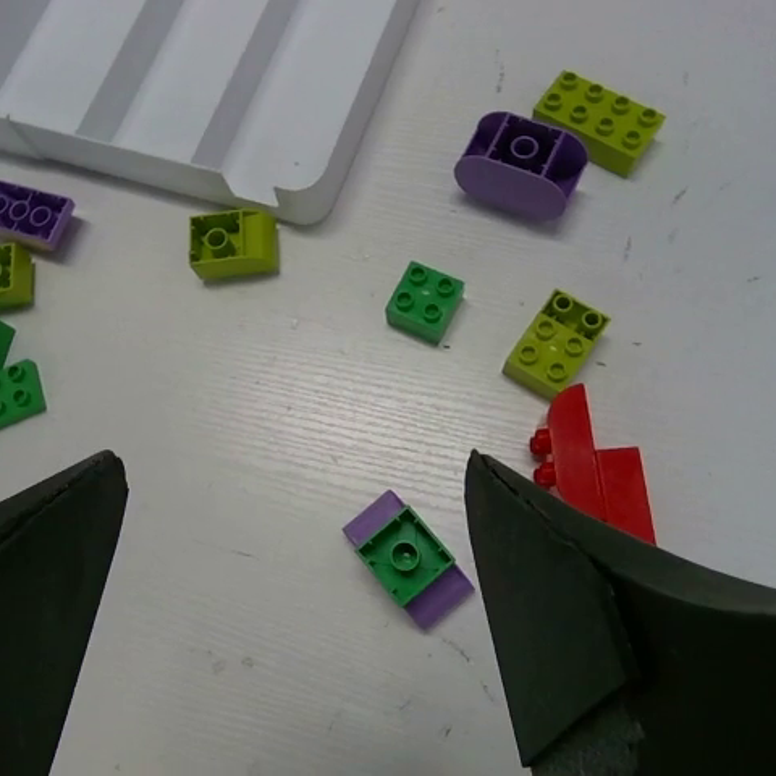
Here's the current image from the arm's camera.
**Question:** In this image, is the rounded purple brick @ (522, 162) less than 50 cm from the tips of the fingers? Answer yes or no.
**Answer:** yes

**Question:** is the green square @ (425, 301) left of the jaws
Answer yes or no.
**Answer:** no

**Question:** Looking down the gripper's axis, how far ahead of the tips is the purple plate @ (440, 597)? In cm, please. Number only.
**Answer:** 3.2

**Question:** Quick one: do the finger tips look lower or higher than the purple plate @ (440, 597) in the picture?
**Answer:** higher

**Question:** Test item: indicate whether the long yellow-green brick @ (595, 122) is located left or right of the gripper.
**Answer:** right

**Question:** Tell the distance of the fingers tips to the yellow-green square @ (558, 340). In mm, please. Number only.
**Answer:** 214

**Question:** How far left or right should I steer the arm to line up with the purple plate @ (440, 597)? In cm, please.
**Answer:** right by 6.2

